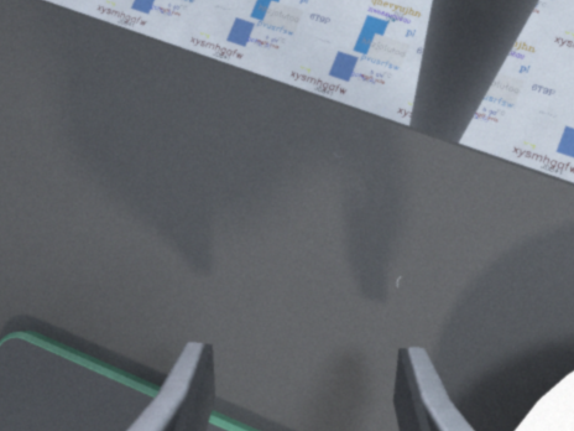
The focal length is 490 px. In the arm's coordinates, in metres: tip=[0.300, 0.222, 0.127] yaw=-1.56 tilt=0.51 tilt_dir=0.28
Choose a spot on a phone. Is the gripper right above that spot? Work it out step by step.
Phone: at (79, 414)
Going straight down, the gripper lands at: (321, 353)
Gap right in the image ≈ -0.088 m
Gap up in the image ≈ -0.024 m
Image right, in the arm's axes = (cos(yaw), sin(yaw)) = (cos(-1.56), sin(-1.56)) = (0.011, -1.000)
Image up, in the arm's axes = (-sin(yaw), cos(yaw)) = (1.000, 0.011)
Move = gap right × image right + gap up × image up = -0.088 × (0.011, -1.000) + (-0.024) × (1.000, 0.011) = (-0.025, 0.088) m
New position = tip + move = (0.300, 0.222) + (-0.025, 0.088) = (0.275, 0.310) m
Length of the move = √((-0.025)² + 0.088²) = 0.091 m
Lined up (within 0.02 m)? 0.091 ≥ 0.02, so no
